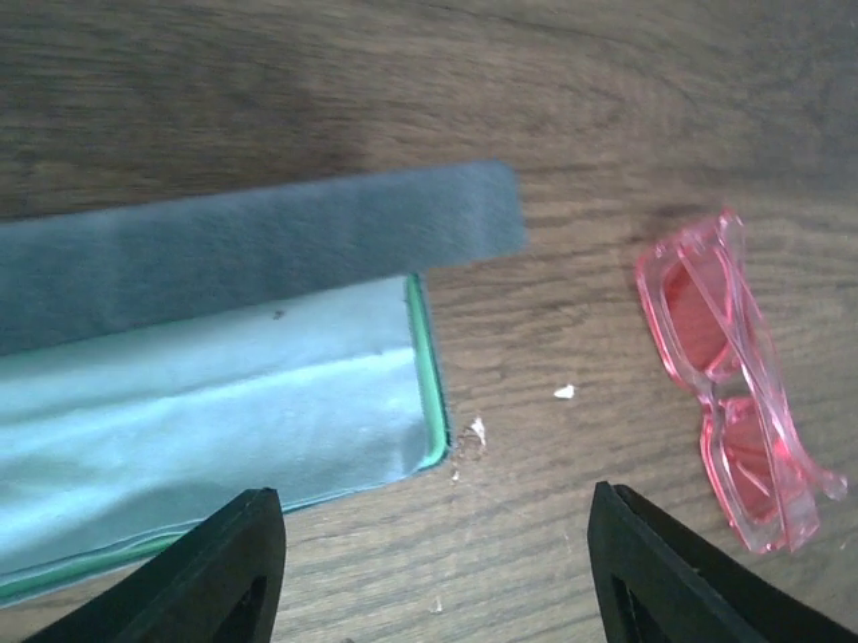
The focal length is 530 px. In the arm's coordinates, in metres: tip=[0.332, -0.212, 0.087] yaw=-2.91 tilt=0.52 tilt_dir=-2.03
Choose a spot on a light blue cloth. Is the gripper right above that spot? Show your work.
Light blue cloth: at (132, 432)
Going straight down, the gripper lands at: (362, 433)
Gap right in the image ≈ -0.063 m
Gap up in the image ≈ 0.004 m
Image right, in the arm's axes = (cos(yaw), sin(yaw)) = (cos(-2.91), sin(-2.91)) = (-0.973, -0.230)
Image up, in the arm's axes = (-sin(yaw), cos(yaw)) = (0.230, -0.973)
Move = gap right × image right + gap up × image up = -0.063 × (-0.973, -0.230) + 0.004 × (0.230, -0.973) = (0.062, 0.011) m
Target = tip + move = (0.332, -0.212) + (0.062, 0.011) = (0.394, -0.201) m
Distance to move = √(0.062² + 0.011²) = 0.063 m
Lined up (within 0.02 m)? 0.063 ≥ 0.02, so no
